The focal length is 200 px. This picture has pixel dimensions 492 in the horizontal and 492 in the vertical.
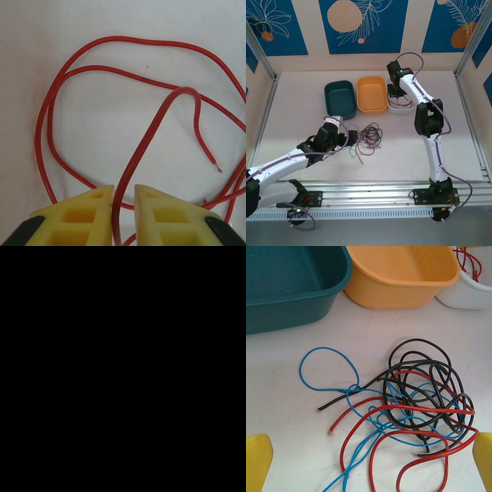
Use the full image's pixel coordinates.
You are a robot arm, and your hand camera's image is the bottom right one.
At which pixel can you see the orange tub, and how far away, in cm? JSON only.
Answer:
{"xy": [399, 292], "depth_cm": 24.0}

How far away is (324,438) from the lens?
19.3 centimetres

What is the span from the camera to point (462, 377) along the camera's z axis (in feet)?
0.954

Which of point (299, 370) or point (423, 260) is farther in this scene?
point (423, 260)

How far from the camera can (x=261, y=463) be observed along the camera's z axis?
0.284ft

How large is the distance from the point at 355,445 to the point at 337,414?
0.116 feet

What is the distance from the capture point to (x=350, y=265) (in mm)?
202

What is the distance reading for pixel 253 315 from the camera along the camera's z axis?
166 mm

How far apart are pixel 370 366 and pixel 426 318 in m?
0.134

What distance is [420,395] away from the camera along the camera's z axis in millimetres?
251

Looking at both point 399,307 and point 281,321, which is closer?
point 281,321

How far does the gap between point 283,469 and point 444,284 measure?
10.43 inches

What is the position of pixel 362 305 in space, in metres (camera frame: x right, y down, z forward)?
(-0.009, -0.084, 0.269)

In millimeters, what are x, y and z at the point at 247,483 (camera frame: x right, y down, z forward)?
(-47, 44, 77)

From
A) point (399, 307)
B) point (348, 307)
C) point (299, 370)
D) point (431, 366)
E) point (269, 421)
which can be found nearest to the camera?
point (269, 421)

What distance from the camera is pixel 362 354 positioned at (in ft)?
0.802

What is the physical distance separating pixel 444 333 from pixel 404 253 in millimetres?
157

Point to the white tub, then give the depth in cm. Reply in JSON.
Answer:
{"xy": [491, 294], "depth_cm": 30.8}

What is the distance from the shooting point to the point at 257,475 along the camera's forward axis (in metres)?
0.084
